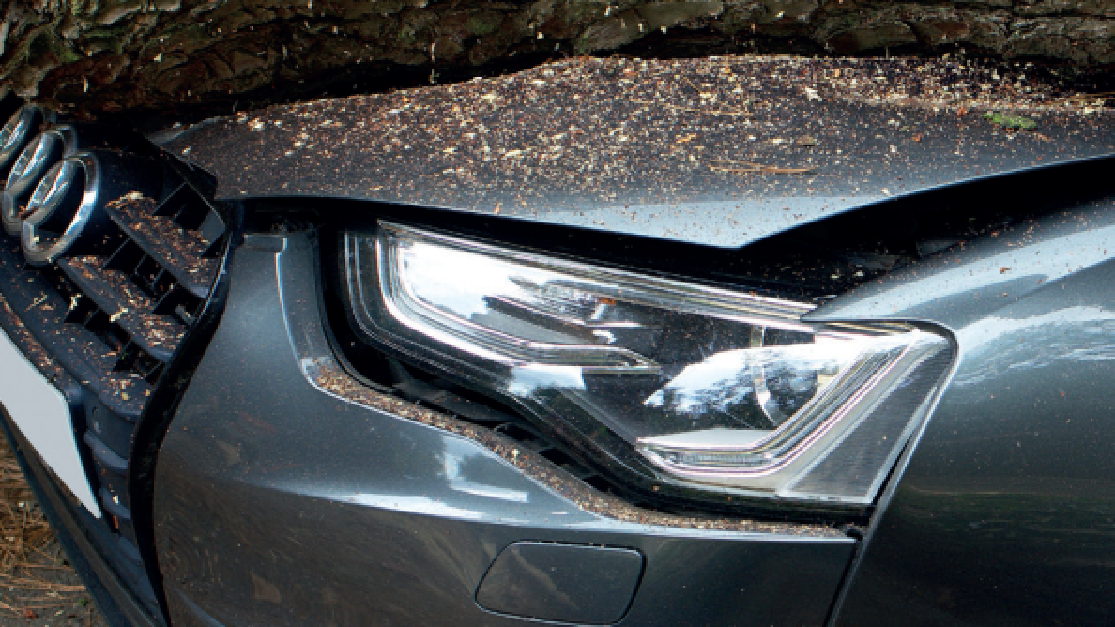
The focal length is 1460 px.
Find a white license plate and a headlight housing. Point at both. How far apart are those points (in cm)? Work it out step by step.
White license plate: pixel (17, 378), depth ≈ 154.8 cm
Headlight housing: pixel (656, 368), depth ≈ 118.2 cm
Offset in the image plane ≈ 62.9 cm
Depth offset = 154.8 − 118.2 = 36.6 cm
Total distance = √(offset in the image plane² + depth offset²) = √(62.9² + 36.6²) = 72.8 cm
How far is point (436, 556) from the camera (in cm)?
119.2
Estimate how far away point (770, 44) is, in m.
1.385
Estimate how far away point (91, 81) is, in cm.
147.8
